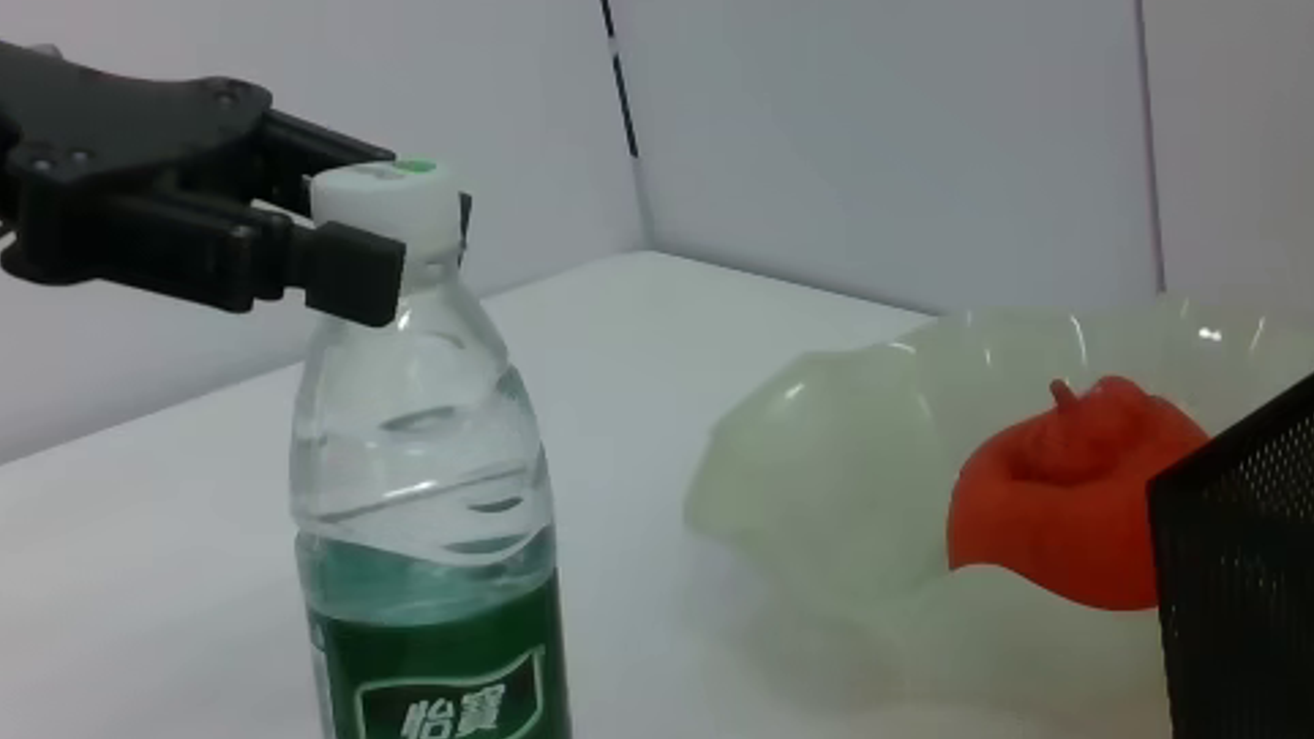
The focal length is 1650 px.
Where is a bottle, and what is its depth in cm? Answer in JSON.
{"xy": [418, 473], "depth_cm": 35.8}
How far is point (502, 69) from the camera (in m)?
0.934
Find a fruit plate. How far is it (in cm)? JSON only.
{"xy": [824, 478], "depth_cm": 55.3}
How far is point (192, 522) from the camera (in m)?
0.702
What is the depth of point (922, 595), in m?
0.422
